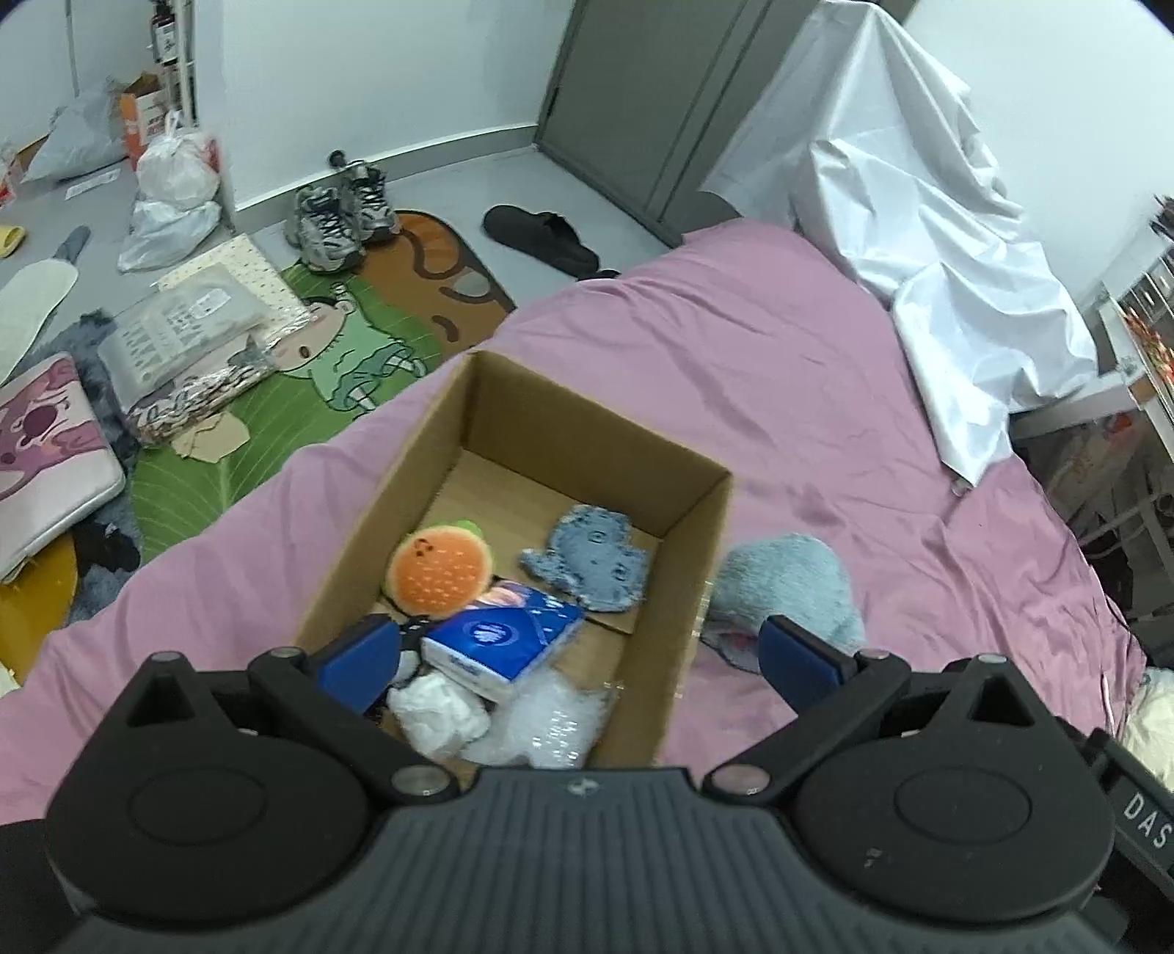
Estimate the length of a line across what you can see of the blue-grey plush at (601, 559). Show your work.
Physical size ≈ 6.1 cm
Opposite edges: (553, 529), (643, 585)
Size in the image = √((643 - 553)² + (585 - 529)²) = 106 px
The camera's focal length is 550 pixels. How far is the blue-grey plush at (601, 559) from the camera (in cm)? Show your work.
Depth = focal length × physical size / size in the image = 550 × 6.1 / 106 = 31.7 cm
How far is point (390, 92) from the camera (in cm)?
93.4
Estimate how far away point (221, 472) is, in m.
0.707
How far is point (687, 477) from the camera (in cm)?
28.7
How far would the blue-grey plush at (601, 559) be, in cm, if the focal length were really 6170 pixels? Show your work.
Depth = focal length × physical size / size in the image = 6170 × 6.1 / 106 = 355.1 cm
